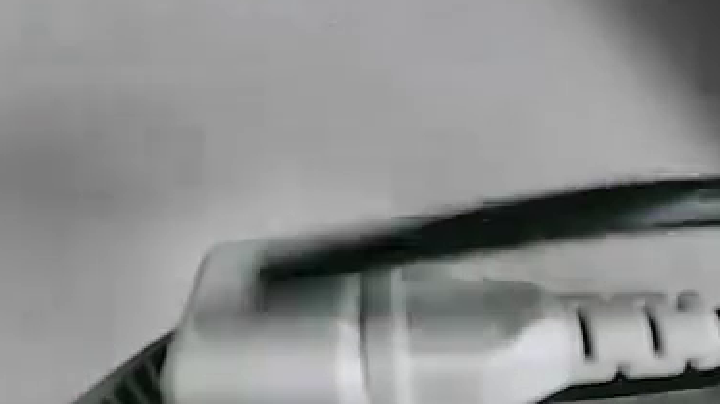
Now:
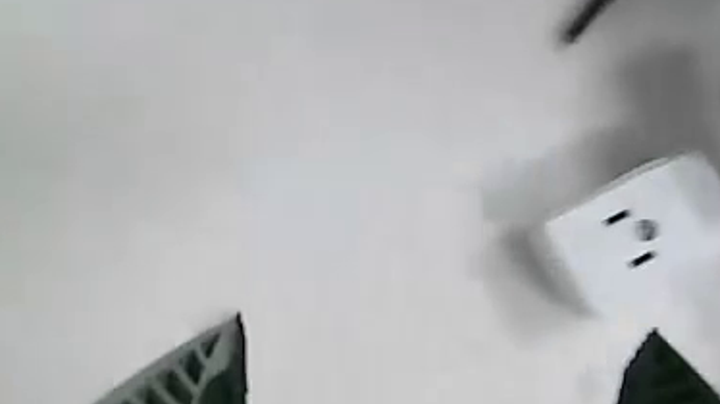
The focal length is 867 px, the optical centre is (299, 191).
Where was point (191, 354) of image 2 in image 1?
on the gripper
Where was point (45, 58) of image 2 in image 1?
out of view
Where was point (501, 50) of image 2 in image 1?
out of view
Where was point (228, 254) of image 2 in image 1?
out of view
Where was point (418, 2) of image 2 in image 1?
out of view
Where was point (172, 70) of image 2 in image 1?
out of view
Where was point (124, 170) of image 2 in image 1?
out of view
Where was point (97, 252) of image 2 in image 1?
out of view
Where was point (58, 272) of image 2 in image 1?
out of view
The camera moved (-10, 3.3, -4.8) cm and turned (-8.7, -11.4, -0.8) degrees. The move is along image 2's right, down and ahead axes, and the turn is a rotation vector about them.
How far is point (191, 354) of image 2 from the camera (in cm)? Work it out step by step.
Same point in image 1: it moves with the camera, so can't triangulate
Depth ≈ 12.1 cm
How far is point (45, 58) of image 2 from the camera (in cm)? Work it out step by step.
Same point in image 1: out of view, so can't triangulate
Depth ≈ 29.1 cm
